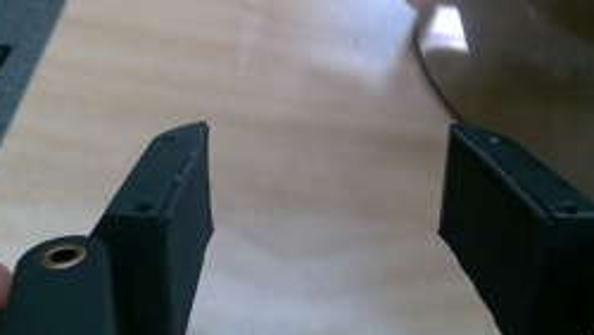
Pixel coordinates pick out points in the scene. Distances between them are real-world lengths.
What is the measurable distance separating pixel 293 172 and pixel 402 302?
5.3 centimetres

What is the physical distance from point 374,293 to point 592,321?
0.269 ft

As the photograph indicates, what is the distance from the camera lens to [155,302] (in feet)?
0.245

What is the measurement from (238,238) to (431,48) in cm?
11.7

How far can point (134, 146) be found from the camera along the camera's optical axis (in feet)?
0.552

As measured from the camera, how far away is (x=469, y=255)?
3.77 inches

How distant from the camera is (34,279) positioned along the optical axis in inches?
2.51

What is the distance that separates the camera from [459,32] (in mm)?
222

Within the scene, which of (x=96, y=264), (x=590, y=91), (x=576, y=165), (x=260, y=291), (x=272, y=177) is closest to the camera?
(x=96, y=264)

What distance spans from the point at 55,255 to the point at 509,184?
0.221ft

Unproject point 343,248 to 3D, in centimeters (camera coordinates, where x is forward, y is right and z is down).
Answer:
(16.0, 1.4, 2.4)

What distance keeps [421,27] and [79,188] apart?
0.151m

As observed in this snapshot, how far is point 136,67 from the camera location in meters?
0.186

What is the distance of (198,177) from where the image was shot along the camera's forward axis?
91mm

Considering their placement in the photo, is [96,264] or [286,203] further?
[286,203]

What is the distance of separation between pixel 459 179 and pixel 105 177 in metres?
0.110

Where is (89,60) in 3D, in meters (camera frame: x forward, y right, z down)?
(0.185, -0.076, -0.039)

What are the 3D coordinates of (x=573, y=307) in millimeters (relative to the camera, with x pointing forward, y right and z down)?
(78, 40, 20)

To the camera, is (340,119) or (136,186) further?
(340,119)

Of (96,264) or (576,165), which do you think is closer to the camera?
(96,264)

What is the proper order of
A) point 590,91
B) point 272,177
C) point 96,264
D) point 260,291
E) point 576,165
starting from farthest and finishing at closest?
1. point 590,91
2. point 576,165
3. point 272,177
4. point 260,291
5. point 96,264

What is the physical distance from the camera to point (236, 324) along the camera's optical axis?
0.143 metres

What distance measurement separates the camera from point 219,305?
0.474 ft
